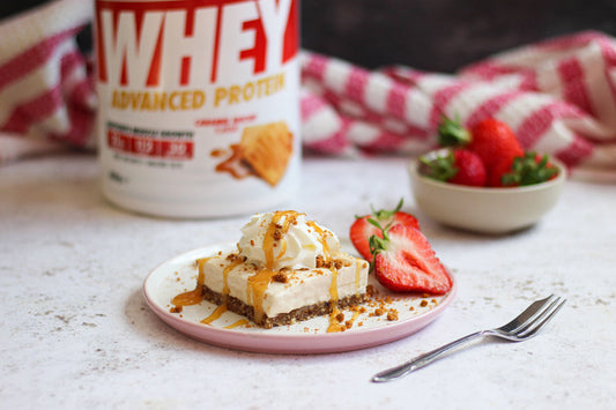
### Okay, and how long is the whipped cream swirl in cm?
5.3 centimetres.

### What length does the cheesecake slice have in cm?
10.4 centimetres.

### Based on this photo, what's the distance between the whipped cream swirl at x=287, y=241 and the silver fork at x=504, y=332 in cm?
12.3 centimetres.

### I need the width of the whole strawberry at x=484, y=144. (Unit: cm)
4.4 centimetres.

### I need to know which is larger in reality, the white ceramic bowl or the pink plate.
The pink plate.

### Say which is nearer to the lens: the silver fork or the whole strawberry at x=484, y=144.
The silver fork.

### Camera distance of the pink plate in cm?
55.4 centimetres.

